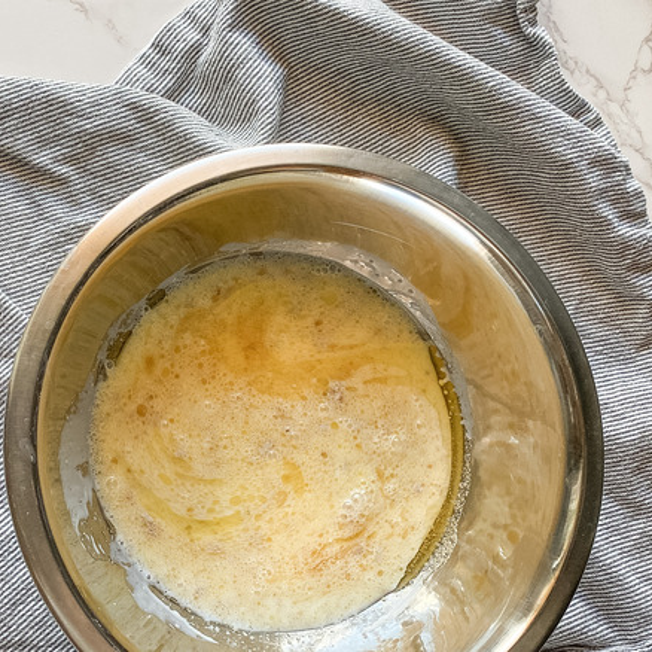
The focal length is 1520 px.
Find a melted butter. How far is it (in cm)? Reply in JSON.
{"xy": [273, 444], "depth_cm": 53.1}
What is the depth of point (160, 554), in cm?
53.4
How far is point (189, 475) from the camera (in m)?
0.530
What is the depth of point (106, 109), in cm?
55.7
